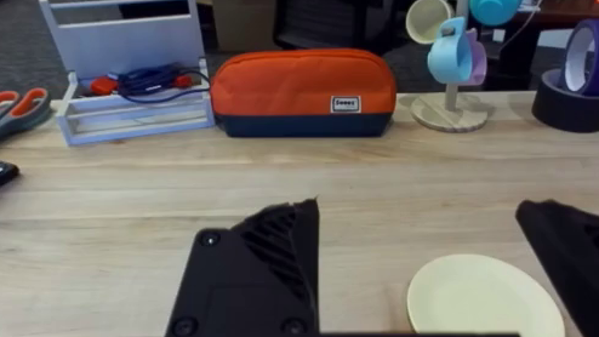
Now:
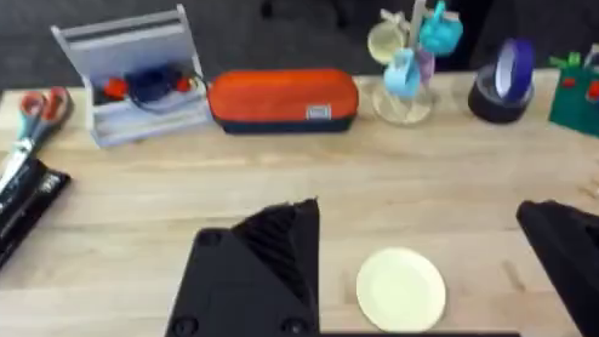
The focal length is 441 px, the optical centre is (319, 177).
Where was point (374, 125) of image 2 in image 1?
[415, 131]
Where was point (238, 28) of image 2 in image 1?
hidden
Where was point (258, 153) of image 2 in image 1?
[267, 154]
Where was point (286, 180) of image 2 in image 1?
[301, 179]
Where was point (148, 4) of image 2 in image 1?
hidden
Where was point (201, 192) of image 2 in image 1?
[186, 189]
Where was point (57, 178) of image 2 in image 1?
[0, 169]
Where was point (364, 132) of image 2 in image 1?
[403, 137]
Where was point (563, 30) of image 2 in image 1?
out of view
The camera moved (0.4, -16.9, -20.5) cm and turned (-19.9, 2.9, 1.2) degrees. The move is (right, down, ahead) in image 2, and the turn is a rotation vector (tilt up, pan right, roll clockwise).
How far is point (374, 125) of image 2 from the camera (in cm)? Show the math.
In image 1: (415, 131)
Lens distortion: small
Without the rotation = (415, 131) rotated by (19.9, -2.9, -1.2) degrees = (398, -37)
Parallax in y = -37 - 125 = -162 px
Pixels from centre = -37 - 177 = -214 px
Depth = (focal length * move down - pixels from centre * move ahead) / parallax = (441 * (-16.9) - (-214) * (-20.5)) / (-162) = (-7452.9 - 4387) / (-162) = -11839.9 / (-162) = 73.1 cm
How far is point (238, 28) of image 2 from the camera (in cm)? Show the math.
In image 1: hidden, so can't triangulate
Depth by eye ~ 218.7 cm
